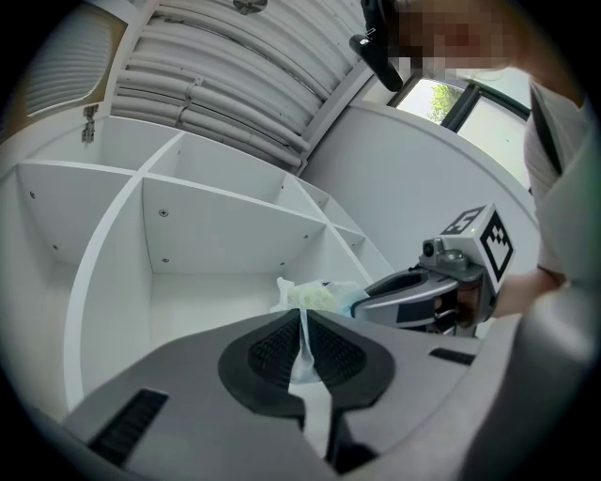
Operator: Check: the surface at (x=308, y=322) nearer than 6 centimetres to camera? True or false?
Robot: false
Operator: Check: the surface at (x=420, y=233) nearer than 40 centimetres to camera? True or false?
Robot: false
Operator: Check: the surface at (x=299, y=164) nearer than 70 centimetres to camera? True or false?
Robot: false
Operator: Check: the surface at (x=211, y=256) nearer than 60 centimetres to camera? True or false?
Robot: true
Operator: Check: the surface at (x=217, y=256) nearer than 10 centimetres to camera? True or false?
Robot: false
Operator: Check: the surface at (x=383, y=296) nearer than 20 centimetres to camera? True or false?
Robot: true
